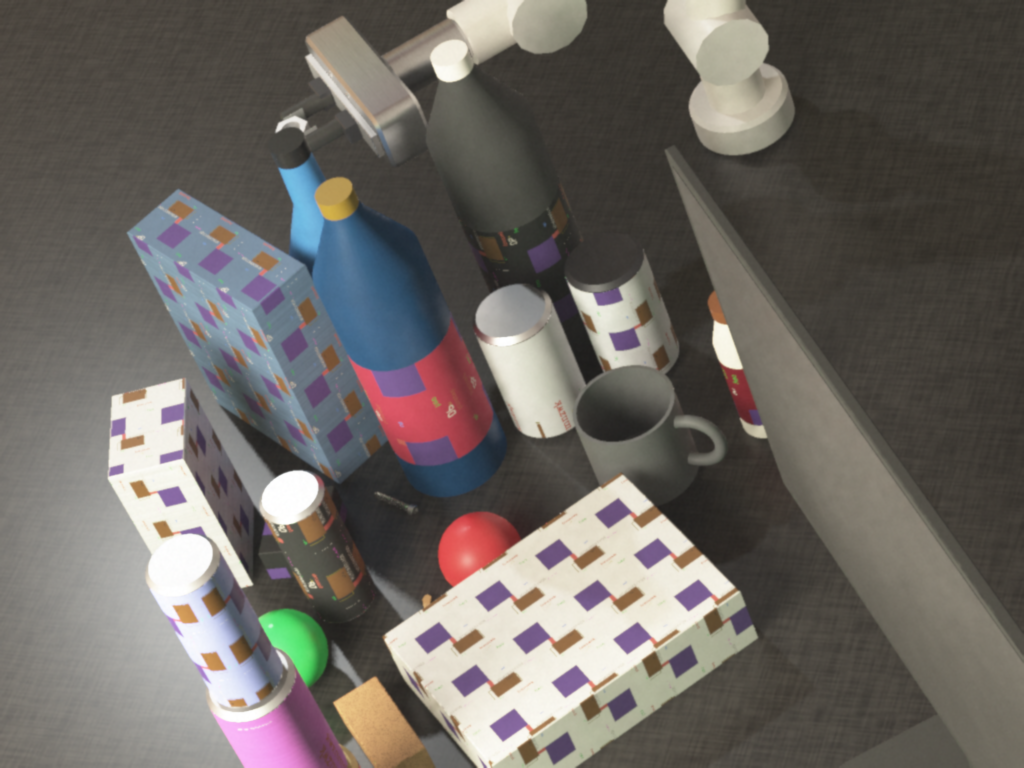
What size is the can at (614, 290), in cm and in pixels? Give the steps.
Real size ≈ 11.4 cm
Edge pixels: (594, 235), (642, 365)
Size in the image = sqrt((642 - 594)^2 + (365 - 235)^2) = 139 px
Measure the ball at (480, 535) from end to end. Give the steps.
Real size ≈ 6.1 cm
Edge pixels: (440, 563), (504, 519)
Size in the image = sqrt((504 - 440)^2 + (563 - 519)^2) = 78 px
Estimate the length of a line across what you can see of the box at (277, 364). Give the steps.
Real size ≈ 26.9 cm
Edge pixels: (186, 194), (340, 482)
Size in the image = sqrt((340 - 186)^2 + (482 - 194)^2) = 327 px
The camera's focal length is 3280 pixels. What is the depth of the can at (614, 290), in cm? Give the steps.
Distance from the camera = focal length * real size / size in the image = 3280 * 11.4 / 139 = 269.0 cm
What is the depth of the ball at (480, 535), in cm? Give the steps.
Distance from the camera = focal length * real size / size in the image = 3280 * 6.1 / 78 = 256.5 cm
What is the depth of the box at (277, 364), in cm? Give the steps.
Distance from the camera = focal length * real size / size in the image = 3280 * 26.9 / 327 = 269.8 cm
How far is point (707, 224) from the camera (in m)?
2.15
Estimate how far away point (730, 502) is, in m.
2.57
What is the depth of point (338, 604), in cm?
258.5
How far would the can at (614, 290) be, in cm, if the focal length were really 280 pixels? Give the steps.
Distance from the camera = focal length * real size / size in the image = 280 * 11.4 / 139 = 23.0 cm
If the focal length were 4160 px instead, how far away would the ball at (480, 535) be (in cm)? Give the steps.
Distance from the camera = focal length * real size / size in the image = 4160 * 6.1 / 78 = 325.3 cm
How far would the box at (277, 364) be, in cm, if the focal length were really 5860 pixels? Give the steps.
Distance from the camera = focal length * real size / size in the image = 5860 * 26.9 / 327 = 482.1 cm
